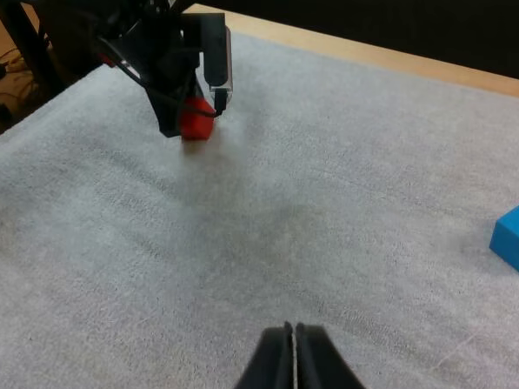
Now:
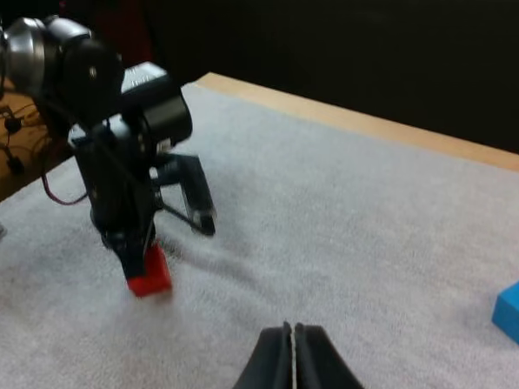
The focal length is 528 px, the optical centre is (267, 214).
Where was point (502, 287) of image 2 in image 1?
[500, 214]
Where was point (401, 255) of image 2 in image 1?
[397, 186]
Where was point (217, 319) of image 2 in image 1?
[211, 256]
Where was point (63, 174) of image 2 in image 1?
[46, 115]
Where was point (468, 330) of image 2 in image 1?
[465, 257]
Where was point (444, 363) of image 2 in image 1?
[441, 290]
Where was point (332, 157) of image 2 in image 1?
[326, 88]
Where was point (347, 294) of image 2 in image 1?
[342, 227]
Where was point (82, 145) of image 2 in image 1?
moved
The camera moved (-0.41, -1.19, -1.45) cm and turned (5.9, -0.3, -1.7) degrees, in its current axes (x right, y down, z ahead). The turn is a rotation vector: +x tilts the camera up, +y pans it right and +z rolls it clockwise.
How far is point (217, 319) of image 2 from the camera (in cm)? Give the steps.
Same point in image 1: (211, 256)
Lens distortion: small
Corrected for the turn = (211, 256) rotated by (-5.9, 0.3, 1.7) degrees = (211, 310)
Shift in y = 310 − 319 = -9 px, too small to triangulate
Depth by eye ≈ 53.5 cm
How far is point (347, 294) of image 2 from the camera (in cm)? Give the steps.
Same point in image 1: (342, 227)
Lens distortion: small
Corrected for the turn = (342, 227) rotated by (-5.9, 0.3, 1.7) degrees = (344, 284)
Shift in y = 284 − 294 = -10 px
Pixels from centre = 284 − 214 = 70 px
Depth = (focal length × move down − pixels from centre × move ahead) / shift = (528 × (-1.19) − 70 × (-1.45)) / (-10) = (-628.32 − (-101.5)) / (-10) = -526.82 / (-10) = 52.7 cm
